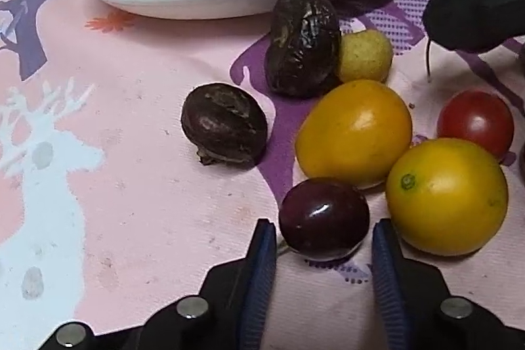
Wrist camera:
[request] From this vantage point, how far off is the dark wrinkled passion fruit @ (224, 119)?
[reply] 14.1 centimeters
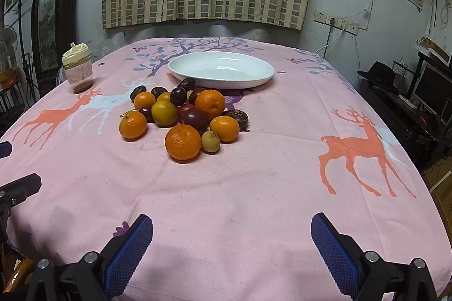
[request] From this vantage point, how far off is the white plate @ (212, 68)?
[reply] 48.2 centimeters
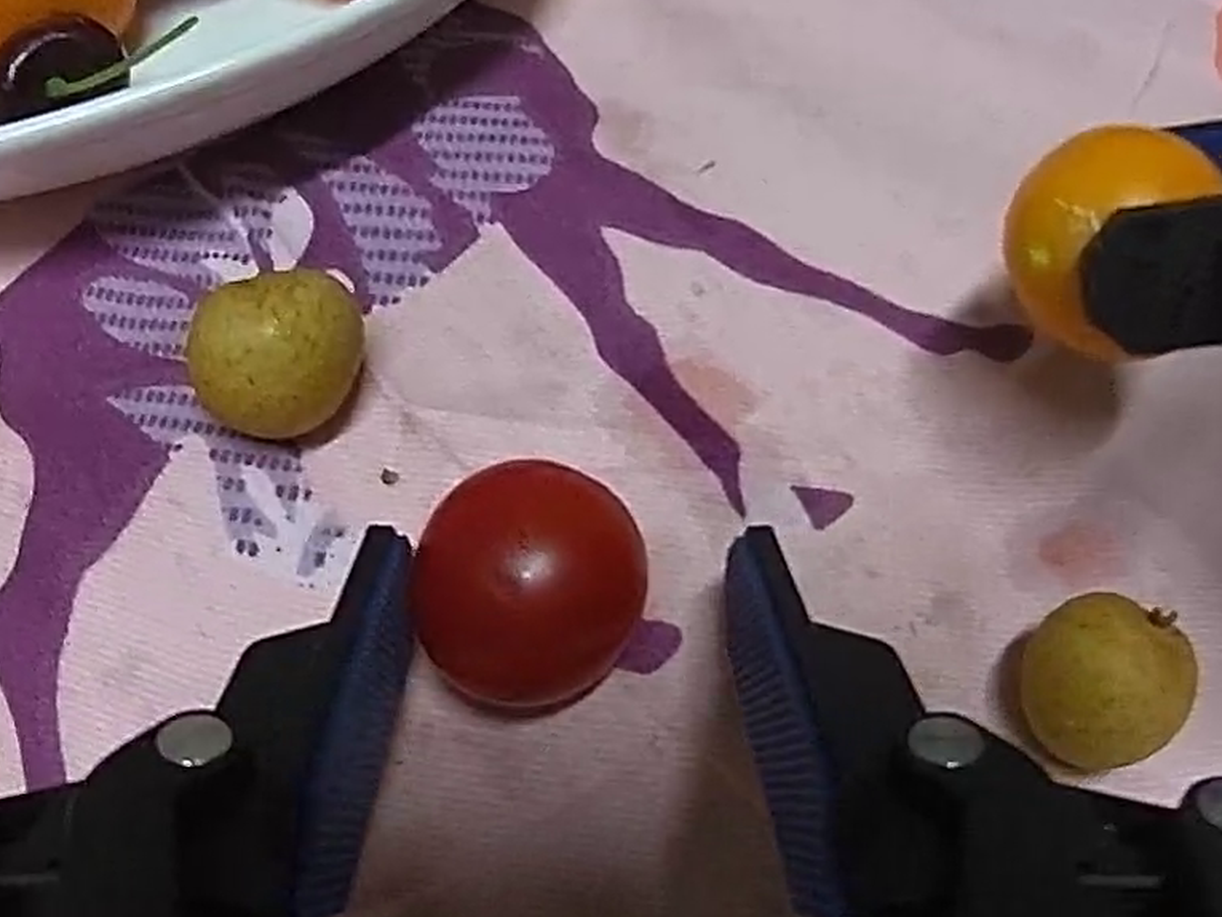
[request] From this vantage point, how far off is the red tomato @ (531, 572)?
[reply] 11.1 centimeters
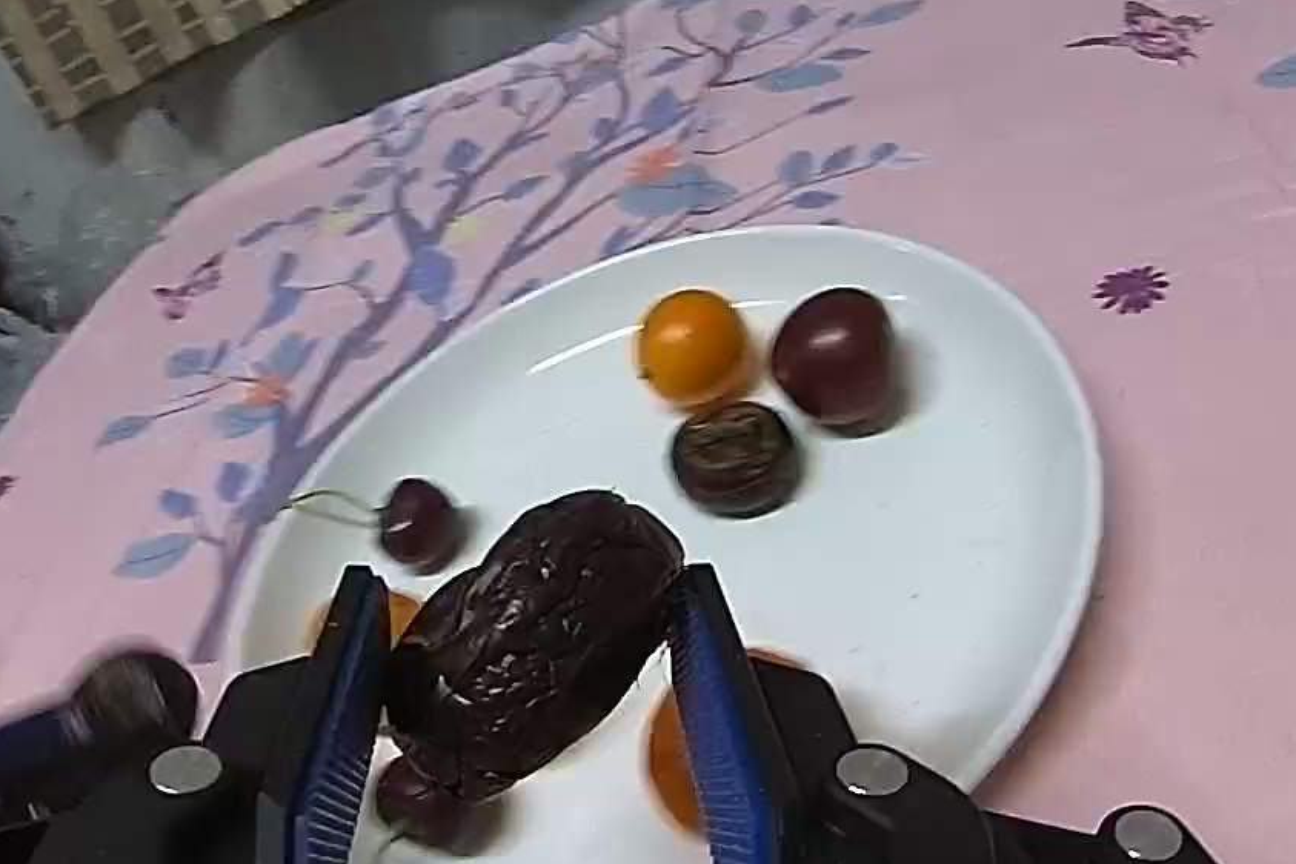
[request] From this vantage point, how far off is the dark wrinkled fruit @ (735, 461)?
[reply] 26.2 centimeters
